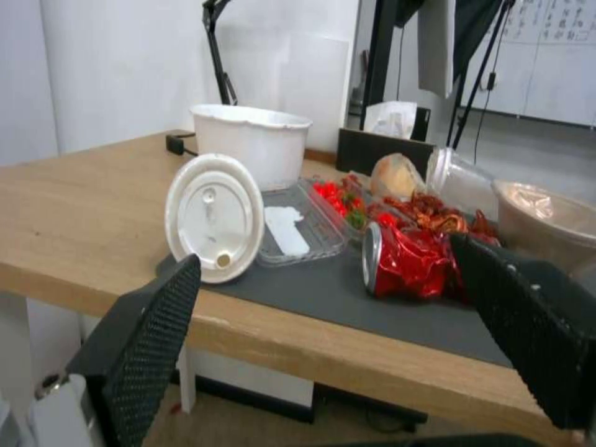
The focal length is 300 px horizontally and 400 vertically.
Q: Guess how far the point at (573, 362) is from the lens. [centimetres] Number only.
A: 6.6
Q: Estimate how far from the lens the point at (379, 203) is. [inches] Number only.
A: 17.7
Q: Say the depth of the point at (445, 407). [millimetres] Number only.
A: 222
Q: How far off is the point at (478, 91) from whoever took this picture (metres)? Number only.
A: 2.301
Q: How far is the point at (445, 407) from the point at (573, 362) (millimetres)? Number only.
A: 180
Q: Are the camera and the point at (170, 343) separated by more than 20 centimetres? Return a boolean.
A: False
